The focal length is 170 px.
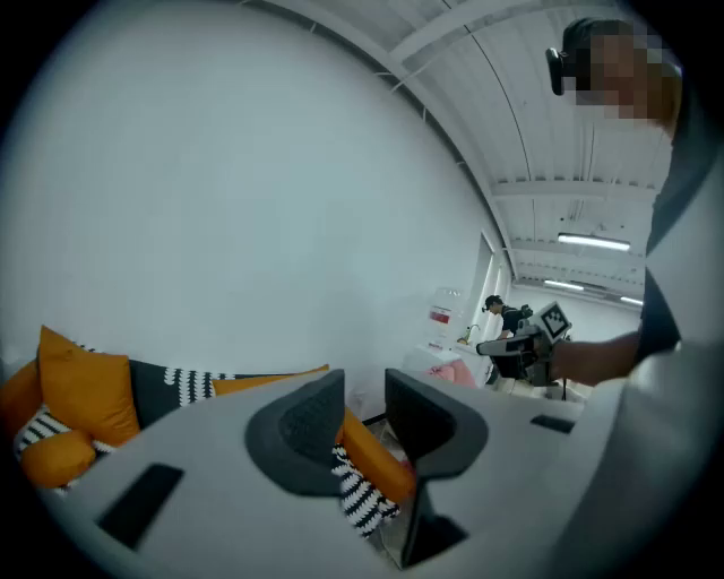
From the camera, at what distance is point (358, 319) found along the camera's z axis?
3.214ft

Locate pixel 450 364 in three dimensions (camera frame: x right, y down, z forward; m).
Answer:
(0.532, 0.456, 0.915)

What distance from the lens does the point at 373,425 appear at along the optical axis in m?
1.319

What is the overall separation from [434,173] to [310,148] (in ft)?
3.551

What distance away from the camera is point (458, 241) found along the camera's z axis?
5.256 feet

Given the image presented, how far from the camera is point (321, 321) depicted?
33.31 inches

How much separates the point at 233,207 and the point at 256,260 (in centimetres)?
23.0

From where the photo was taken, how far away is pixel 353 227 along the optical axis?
0.861 m

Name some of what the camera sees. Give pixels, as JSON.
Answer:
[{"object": "orange pillow", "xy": [85, 385]}]

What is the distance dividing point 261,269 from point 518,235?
13.303ft

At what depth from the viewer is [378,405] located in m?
1.274

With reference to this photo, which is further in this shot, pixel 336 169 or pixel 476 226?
pixel 476 226

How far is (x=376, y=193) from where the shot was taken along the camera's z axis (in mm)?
908

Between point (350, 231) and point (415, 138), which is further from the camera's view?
point (415, 138)

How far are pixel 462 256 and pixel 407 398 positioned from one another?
1969mm

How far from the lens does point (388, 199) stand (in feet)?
3.174

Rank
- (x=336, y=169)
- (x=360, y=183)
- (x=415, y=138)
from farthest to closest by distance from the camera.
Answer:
(x=415, y=138), (x=360, y=183), (x=336, y=169)

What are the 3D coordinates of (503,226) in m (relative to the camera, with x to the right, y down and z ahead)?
(2.299, -1.024, 2.217)
